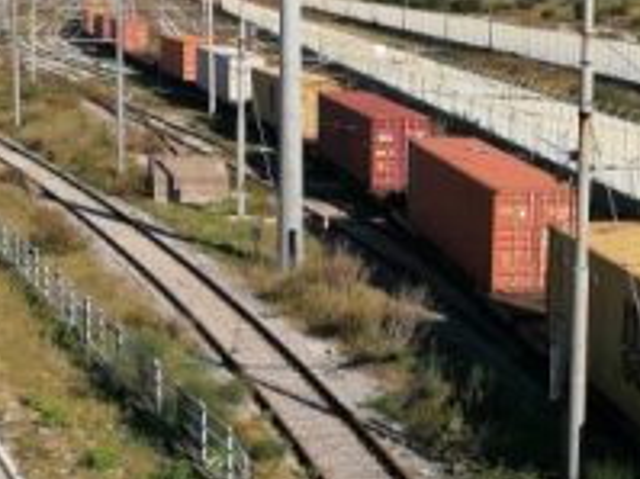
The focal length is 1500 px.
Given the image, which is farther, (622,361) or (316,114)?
(316,114)

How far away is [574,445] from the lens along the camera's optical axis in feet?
66.1

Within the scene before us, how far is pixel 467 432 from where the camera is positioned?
78.9 feet

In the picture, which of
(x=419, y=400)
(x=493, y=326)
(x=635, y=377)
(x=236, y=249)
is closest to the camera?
(x=635, y=377)

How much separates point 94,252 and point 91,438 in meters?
15.6

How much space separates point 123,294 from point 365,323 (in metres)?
6.54

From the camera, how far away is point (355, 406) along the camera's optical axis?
1019 inches

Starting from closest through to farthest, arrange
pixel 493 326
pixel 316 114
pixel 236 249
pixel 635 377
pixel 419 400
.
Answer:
pixel 635 377 < pixel 419 400 < pixel 493 326 < pixel 236 249 < pixel 316 114

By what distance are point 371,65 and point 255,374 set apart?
44.7m

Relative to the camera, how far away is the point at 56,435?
2445 cm

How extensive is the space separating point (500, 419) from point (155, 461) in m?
5.64

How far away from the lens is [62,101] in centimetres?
7257

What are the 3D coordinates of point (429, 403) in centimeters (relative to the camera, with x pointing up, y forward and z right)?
(-274, 2501, 183)

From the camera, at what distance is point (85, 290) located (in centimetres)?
3435

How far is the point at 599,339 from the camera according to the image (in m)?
23.4

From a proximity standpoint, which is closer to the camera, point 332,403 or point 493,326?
point 332,403

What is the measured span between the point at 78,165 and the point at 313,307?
24.0 meters

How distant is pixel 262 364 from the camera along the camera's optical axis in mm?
28622

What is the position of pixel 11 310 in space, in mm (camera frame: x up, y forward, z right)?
(-1537, 33233, -6695)

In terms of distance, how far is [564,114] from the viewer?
5123cm

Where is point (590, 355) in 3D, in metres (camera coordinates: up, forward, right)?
(-1.86, 23.85, 4.34)

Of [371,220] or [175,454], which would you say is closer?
[175,454]

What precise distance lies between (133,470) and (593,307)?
7.56m
